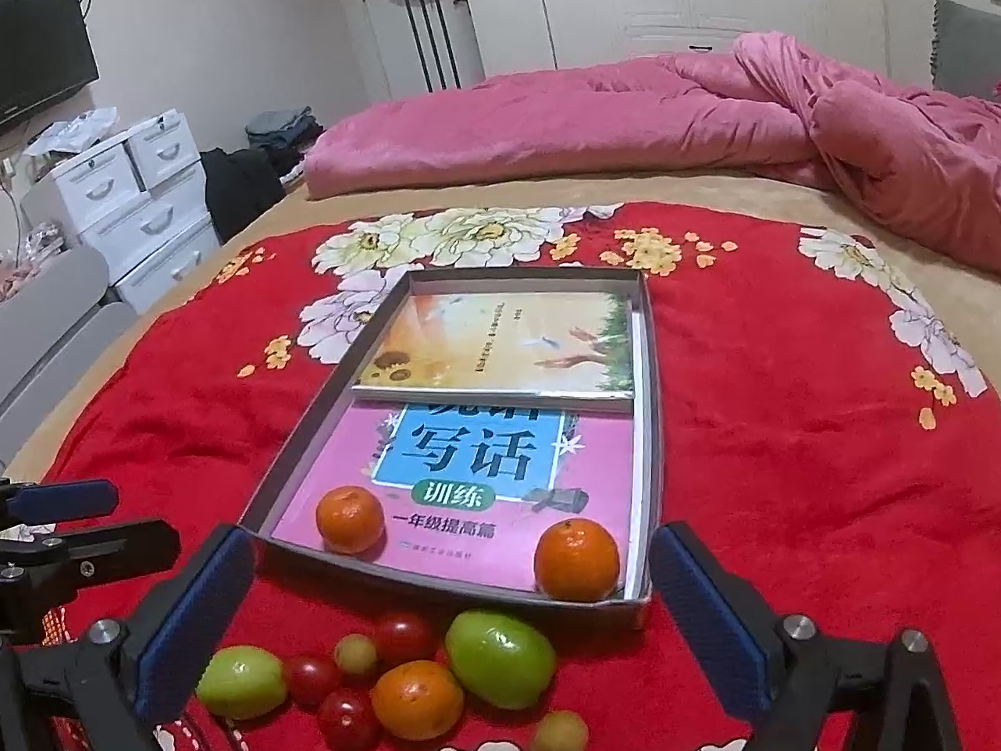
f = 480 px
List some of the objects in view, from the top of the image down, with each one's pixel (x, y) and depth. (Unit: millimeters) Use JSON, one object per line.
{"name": "white drawer cabinet", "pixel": [159, 147], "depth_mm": 1201}
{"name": "white drawer cabinet", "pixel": [90, 186], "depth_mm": 1019}
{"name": "white drawer cabinet", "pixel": [127, 236], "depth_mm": 1169}
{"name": "white drawer cabinet", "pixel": [156, 275], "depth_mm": 1275}
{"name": "yellow book", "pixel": [560, 343], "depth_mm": 364}
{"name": "pink book", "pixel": [466, 493], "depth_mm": 282}
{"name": "gray shallow box", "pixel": [267, 505], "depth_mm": 278}
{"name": "red cherry tomato", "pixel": [399, 638], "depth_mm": 208}
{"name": "green jujube fruit", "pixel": [499, 658], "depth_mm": 181}
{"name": "red cherry tomato", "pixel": [309, 679], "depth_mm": 200}
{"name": "green jujube fruit", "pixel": [239, 682], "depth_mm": 190}

